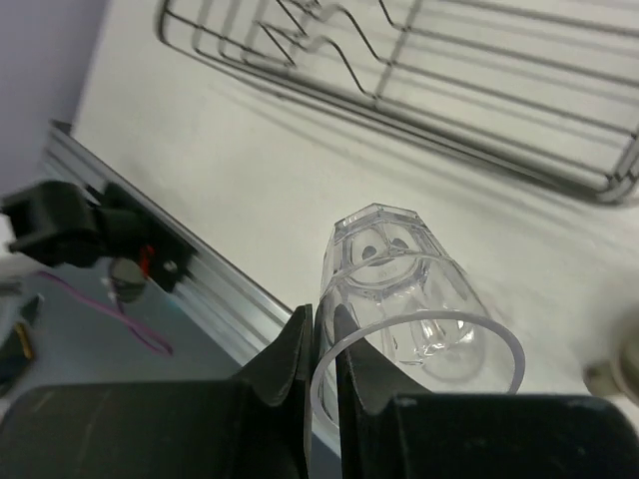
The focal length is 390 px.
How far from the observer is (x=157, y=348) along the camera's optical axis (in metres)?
0.531

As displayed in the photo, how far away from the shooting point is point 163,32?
51.9 cm

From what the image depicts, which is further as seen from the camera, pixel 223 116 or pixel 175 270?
pixel 175 270

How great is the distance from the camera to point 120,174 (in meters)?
0.571

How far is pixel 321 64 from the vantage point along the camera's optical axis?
39.6 cm

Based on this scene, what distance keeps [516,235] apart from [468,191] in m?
0.052

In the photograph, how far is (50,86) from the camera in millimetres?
618

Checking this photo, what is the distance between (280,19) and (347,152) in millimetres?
173

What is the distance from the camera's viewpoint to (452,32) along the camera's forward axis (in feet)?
1.087

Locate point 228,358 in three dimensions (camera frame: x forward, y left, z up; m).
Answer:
(0.467, 0.118, -0.135)

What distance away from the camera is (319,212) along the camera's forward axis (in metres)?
0.403

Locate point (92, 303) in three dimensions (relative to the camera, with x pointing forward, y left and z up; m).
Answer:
(0.604, 0.365, -0.090)

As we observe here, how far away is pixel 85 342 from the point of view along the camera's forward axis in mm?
617

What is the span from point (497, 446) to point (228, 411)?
0.021 meters

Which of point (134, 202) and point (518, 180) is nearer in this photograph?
point (518, 180)

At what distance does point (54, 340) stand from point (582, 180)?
0.787 m

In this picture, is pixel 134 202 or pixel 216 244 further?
pixel 134 202
